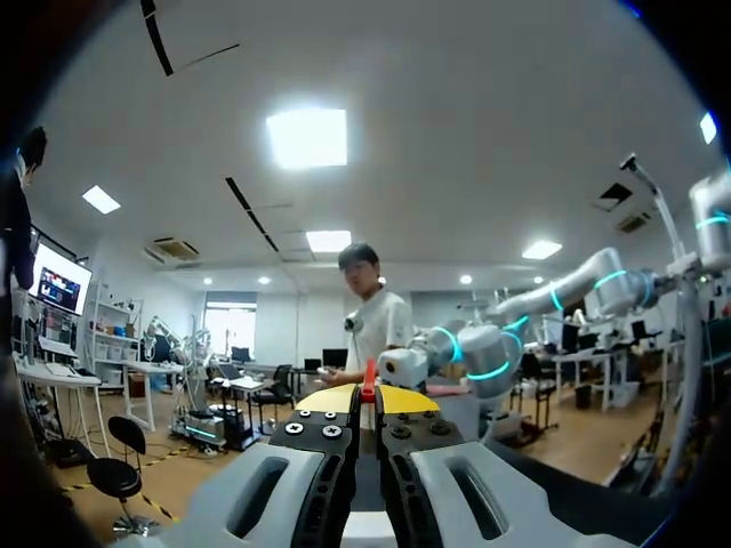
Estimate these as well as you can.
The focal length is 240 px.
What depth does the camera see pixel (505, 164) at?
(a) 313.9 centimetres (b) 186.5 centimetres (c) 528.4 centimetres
b
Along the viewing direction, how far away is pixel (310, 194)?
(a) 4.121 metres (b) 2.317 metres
b
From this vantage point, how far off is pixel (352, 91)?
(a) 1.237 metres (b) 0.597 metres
a
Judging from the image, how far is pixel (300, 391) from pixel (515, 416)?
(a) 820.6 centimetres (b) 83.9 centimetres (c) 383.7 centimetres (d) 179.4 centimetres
c
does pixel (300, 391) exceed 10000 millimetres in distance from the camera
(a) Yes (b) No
b
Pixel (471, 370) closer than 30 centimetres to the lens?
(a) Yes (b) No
b
